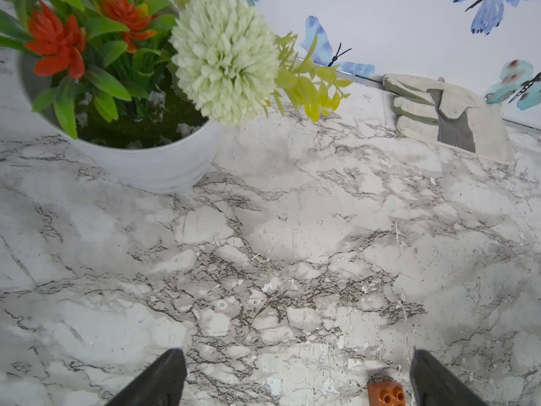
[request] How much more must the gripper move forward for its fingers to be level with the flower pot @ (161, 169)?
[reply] Approximately 4.7 inches.
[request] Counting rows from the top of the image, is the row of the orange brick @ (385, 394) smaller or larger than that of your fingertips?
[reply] The row number is larger for the orange brick @ (385, 394).
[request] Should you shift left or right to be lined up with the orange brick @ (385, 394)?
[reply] I'd say right.
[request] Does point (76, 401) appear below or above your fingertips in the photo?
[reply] In the photo, point (76, 401) is below the fingertips.
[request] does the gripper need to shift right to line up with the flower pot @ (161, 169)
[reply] No
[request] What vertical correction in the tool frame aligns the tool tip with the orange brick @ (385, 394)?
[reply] It's 6.9 inches down in the gripper's frame.
